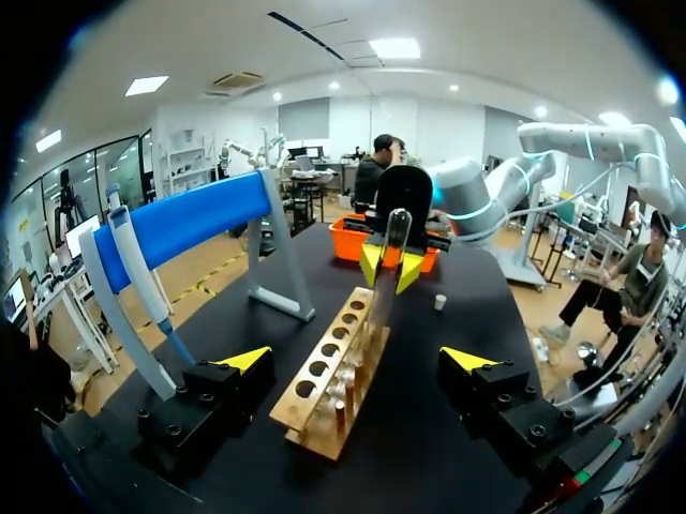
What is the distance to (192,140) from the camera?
3104 millimetres

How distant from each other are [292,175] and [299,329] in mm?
2196

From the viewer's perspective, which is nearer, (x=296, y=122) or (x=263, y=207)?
(x=263, y=207)

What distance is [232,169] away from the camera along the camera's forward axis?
14.516 feet

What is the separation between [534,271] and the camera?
1.94 m

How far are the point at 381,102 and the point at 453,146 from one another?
6.325 feet

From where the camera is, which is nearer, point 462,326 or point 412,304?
point 462,326

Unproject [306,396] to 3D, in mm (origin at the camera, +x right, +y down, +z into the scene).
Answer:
(-68, 181, 278)

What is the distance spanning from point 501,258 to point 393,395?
2.48m

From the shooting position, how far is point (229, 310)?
1.401 feet

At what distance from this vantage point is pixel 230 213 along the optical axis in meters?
0.27

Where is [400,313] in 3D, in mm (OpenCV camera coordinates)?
(92, 90, 442)

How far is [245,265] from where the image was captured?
7.117 feet

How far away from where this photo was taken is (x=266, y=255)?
1615 mm

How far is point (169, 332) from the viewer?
0.566ft

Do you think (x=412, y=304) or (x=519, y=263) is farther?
(x=519, y=263)

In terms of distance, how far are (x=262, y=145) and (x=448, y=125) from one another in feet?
15.27
